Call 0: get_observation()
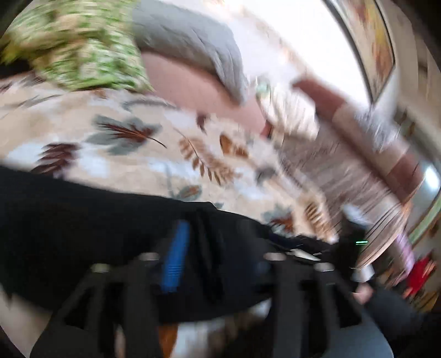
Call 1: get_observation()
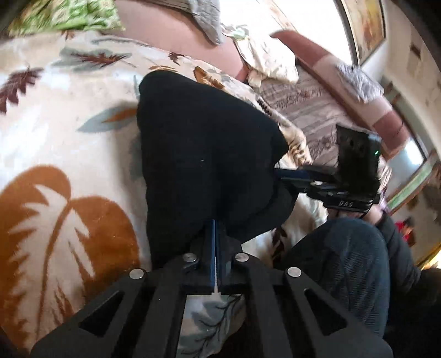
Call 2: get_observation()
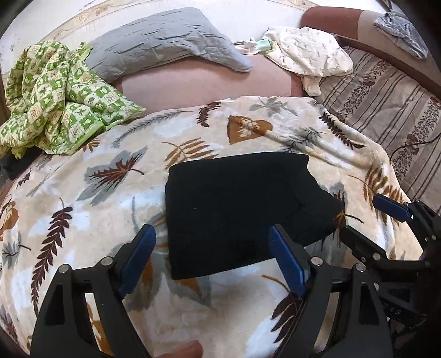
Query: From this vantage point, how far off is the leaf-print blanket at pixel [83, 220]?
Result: 21.2 cm
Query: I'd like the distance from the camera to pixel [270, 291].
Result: 14.4 cm
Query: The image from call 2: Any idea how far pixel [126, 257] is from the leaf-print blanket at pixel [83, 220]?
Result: 21.5 cm
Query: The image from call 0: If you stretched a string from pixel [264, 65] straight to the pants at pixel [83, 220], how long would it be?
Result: 111.1 cm
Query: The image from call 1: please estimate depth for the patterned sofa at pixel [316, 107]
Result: 58.2 cm
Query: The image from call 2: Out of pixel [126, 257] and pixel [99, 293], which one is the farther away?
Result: Pixel [126, 257]
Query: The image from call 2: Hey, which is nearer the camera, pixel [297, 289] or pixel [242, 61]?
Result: Pixel [297, 289]
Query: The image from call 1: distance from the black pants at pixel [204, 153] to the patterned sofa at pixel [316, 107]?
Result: 70.6 cm
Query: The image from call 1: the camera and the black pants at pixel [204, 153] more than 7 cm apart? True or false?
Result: True
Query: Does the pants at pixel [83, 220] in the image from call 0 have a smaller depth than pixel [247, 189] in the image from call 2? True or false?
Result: True
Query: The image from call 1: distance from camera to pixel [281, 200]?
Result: 17.3 cm
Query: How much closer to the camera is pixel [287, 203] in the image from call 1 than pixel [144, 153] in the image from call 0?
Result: 8.7 cm
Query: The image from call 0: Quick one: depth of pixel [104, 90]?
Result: 31.6 cm
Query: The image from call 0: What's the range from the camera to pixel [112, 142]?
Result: 23.9 cm
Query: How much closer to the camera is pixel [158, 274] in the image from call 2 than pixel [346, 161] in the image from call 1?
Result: 2.7 cm
